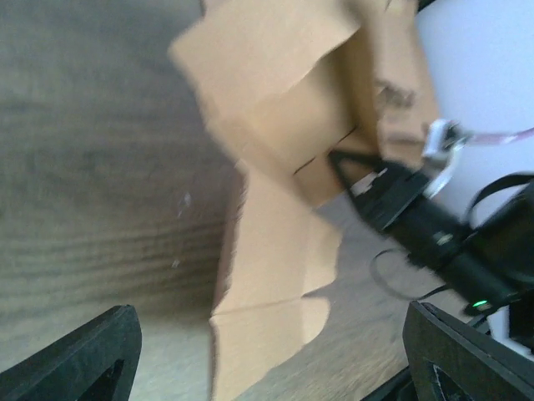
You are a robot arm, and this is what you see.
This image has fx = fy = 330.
Q1. The paper box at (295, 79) right of the gripper? Answer in JSON.
A1. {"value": true}

Q2. What is the up/down distance the TCP must travel in the tool frame to align with the paper box? I need it in meters. Answer in JSON. Positive means down.
A2. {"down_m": -0.059}

Q3. If the gripper moves 0.05 m in the direction it points, is it still short of the paper box, or not? Answer in JSON.
A3. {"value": true}

